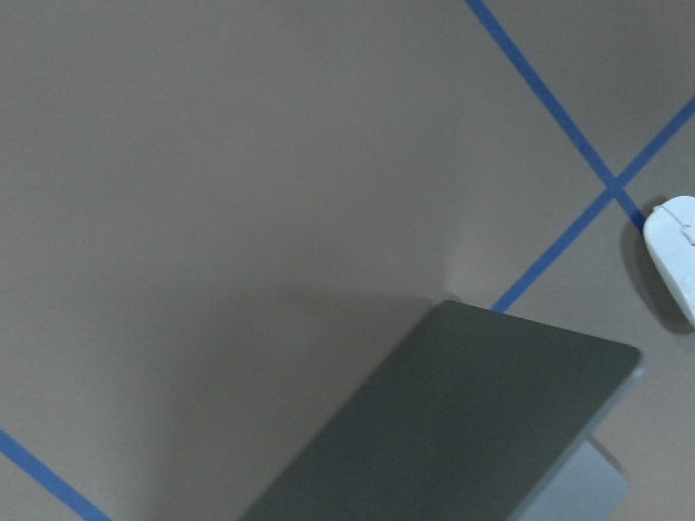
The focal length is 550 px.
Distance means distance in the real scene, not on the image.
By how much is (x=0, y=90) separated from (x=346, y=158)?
7.82 inches

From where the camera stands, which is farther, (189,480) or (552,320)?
(552,320)

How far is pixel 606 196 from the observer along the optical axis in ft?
1.326

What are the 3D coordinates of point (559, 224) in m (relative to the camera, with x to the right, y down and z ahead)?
(0.154, -0.026, 0.398)

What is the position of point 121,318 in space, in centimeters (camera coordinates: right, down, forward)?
(-13.4, 3.4, 33.1)

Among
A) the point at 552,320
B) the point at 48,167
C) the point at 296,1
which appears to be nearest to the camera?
the point at 48,167

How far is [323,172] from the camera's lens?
1.157 feet

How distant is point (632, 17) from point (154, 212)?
0.364 meters

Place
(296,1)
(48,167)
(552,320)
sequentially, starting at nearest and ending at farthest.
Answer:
(48,167) < (296,1) < (552,320)

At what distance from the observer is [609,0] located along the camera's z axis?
0.394 meters

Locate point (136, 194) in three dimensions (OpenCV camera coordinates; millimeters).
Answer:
(-124, -39, 328)

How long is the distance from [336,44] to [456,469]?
10.14 inches

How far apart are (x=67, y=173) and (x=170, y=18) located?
0.108 metres

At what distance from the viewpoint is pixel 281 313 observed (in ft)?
1.160

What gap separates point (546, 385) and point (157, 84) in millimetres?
267

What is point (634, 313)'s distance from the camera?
0.416 metres

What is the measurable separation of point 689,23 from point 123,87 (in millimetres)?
408

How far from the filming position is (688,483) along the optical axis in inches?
17.25

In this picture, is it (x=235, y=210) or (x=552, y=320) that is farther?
(x=552, y=320)

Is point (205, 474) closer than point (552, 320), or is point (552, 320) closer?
point (205, 474)

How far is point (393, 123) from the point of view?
0.362 m

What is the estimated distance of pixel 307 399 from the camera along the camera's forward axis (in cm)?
36.2

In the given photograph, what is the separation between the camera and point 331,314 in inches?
14.24
